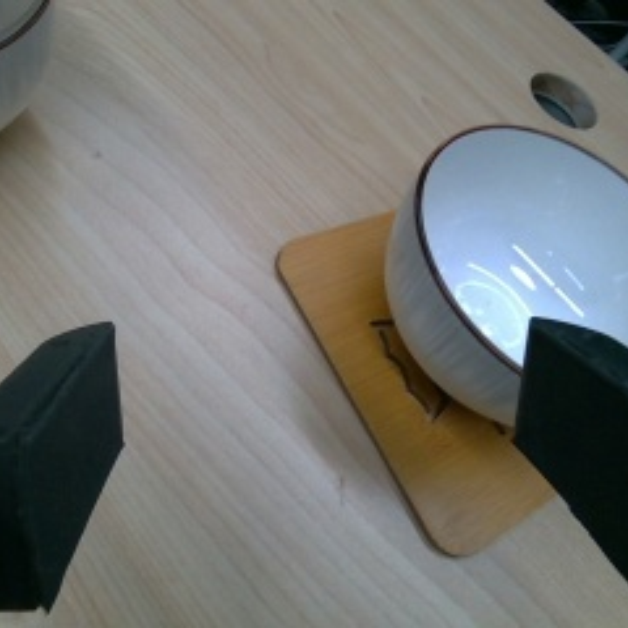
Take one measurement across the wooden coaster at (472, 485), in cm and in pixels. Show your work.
True span ≈ 13.7 cm
Edge pixels: (326, 234), (500, 532)
Span in pixels = √((500 − 326)² + (532 − 234)²) = 345 px
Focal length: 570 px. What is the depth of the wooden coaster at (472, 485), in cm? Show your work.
Depth = focal length × true span / span in pixels = 570 × 13.7 / 345 = 22.6 cm
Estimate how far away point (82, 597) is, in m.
0.167
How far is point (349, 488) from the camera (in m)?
0.203
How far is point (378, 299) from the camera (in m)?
0.243
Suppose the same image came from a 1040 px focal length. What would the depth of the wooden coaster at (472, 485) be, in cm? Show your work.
Depth = focal length × true span / span in pixels = 1040 × 13.7 / 345 = 41.3 cm
